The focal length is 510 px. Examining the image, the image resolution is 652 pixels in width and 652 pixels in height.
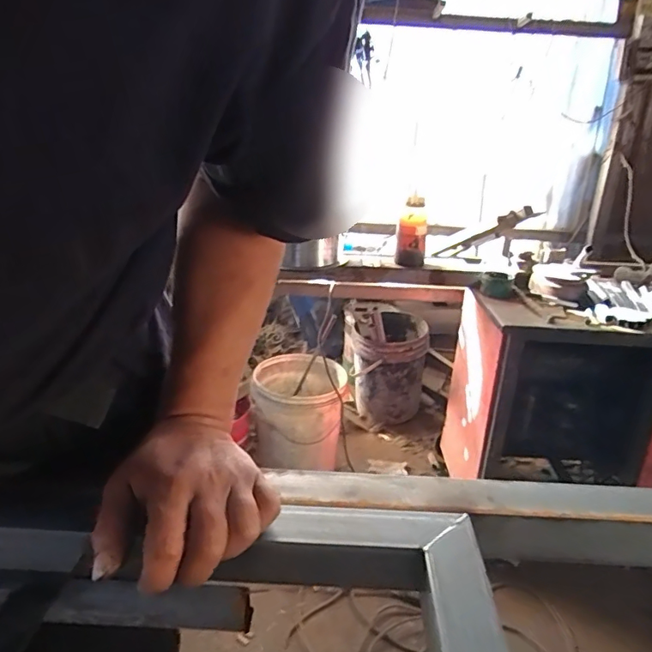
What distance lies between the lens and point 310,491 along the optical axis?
40.7 cm

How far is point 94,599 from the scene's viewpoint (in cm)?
33.9

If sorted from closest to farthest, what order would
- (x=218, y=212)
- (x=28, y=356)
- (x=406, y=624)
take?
1. (x=28, y=356)
2. (x=218, y=212)
3. (x=406, y=624)

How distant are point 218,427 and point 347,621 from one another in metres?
0.990

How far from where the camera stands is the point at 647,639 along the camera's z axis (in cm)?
124.8

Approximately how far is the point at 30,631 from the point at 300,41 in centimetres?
37.1

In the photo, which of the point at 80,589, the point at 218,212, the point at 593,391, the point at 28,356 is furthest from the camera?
the point at 593,391

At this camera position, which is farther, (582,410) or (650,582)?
(582,410)

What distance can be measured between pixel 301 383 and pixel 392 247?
1.276 meters

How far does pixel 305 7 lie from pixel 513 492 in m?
0.375

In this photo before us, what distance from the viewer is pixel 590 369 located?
1366 mm

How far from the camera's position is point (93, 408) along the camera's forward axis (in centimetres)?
37.8

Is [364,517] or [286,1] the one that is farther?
[364,517]

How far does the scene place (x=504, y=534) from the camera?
1.294 ft

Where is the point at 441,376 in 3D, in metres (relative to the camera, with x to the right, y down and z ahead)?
(0.538, 0.235, 2.367)

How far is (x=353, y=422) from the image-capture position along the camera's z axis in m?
2.049

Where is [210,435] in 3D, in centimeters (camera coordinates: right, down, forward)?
(-8.9, 8.4, 39.5)

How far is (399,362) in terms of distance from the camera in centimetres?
194.8

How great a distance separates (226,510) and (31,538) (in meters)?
0.153

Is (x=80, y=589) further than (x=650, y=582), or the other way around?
(x=650, y=582)

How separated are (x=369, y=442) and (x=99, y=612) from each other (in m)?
1.711

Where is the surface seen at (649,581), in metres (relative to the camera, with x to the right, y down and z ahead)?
(0.803, 0.633, 1.243)

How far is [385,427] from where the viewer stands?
2.015 meters
